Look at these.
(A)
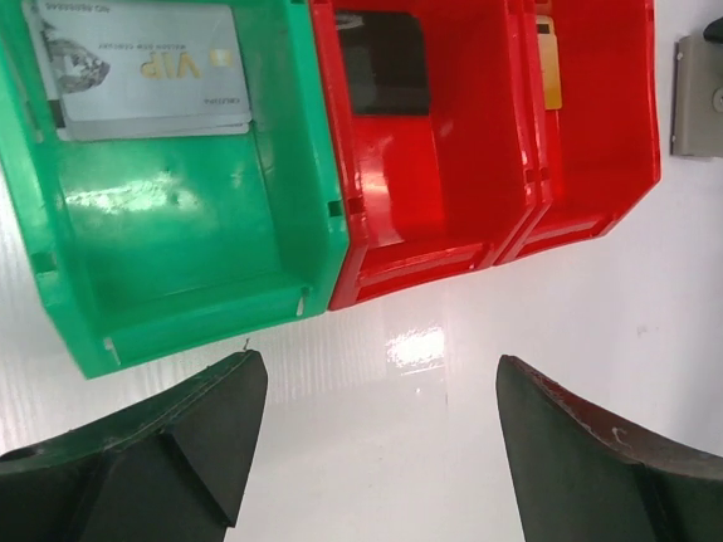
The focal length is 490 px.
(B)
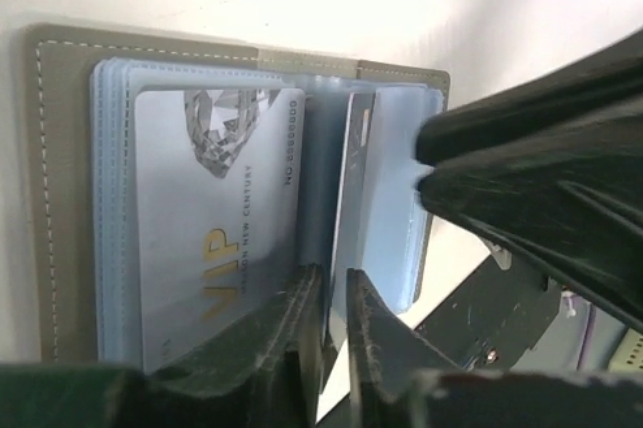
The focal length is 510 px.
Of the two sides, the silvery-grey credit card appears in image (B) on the left.
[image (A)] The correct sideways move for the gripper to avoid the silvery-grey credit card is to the right.
